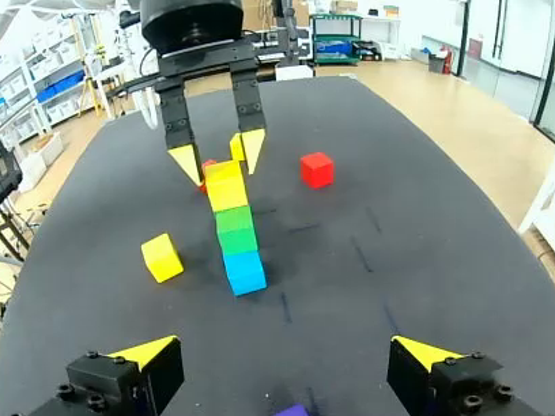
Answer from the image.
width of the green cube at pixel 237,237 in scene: 3.0 cm
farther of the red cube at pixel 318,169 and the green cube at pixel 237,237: the red cube
